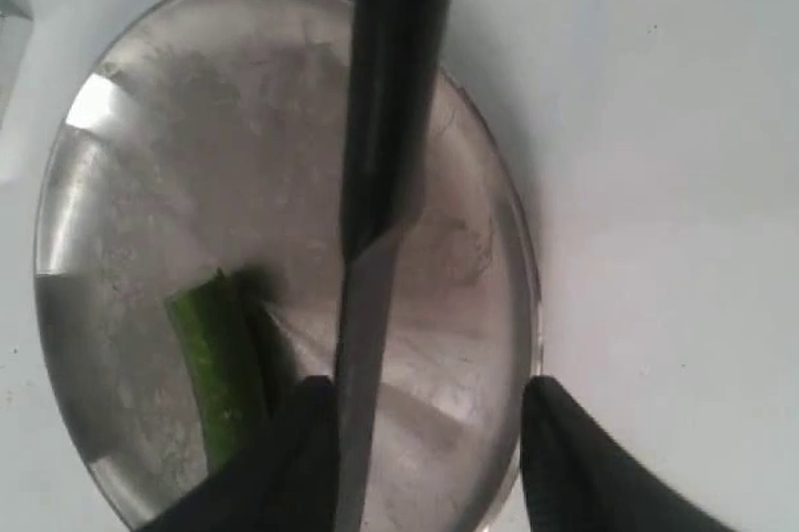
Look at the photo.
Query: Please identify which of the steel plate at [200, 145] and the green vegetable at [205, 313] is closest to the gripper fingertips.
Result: the green vegetable
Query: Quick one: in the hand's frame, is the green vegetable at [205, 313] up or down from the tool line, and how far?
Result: down: 4.5 cm
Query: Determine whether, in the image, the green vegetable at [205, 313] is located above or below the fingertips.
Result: above
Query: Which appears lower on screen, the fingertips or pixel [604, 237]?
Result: the fingertips
